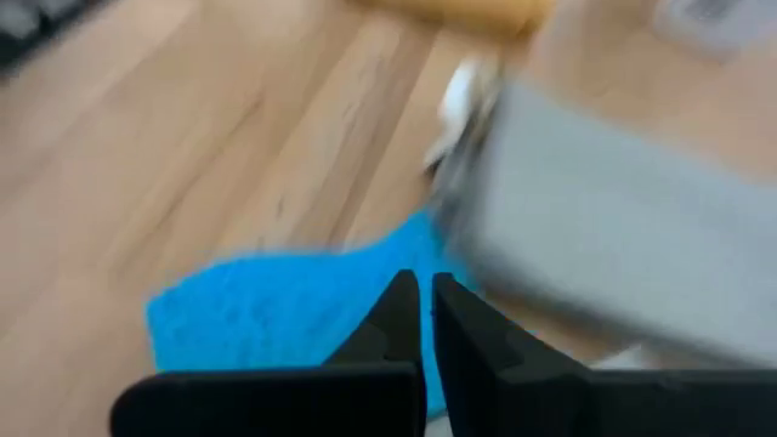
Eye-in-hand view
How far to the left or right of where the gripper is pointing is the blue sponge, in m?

0.054 m to the left, approximately.

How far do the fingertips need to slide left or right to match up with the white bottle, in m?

Something like 0.209 m to the right.

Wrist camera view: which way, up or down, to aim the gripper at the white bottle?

Up, in the image.

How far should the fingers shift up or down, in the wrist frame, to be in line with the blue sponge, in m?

Jog 0.022 m down.

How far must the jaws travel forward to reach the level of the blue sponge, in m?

Approx. 0.023 m.

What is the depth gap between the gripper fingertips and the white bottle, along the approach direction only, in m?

0.199 m more.

